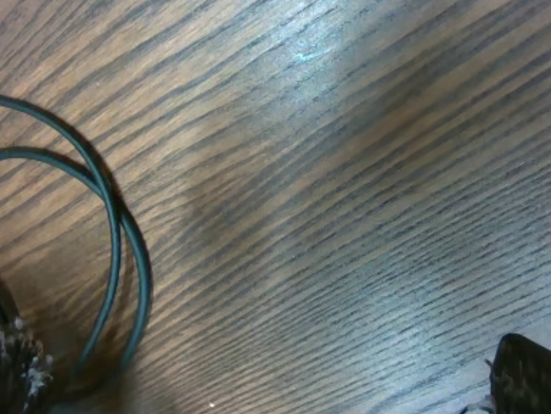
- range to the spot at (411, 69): 5.1 inches
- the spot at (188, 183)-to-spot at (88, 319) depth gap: 1.2 inches
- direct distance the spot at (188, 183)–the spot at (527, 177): 4.1 inches
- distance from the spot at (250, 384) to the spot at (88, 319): 2.7 inches
